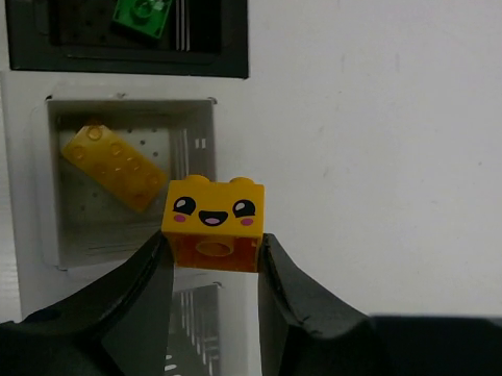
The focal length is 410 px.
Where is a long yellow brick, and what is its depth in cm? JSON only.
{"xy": [115, 166], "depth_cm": 26.1}
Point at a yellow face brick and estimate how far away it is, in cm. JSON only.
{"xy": [214, 220], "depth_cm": 12.9}
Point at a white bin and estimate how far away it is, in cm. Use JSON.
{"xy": [99, 225], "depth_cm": 27.3}
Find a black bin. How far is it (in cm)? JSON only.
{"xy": [21, 1], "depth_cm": 16.2}
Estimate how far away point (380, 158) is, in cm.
40.0
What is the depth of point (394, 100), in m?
0.40
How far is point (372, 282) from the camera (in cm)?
41.3
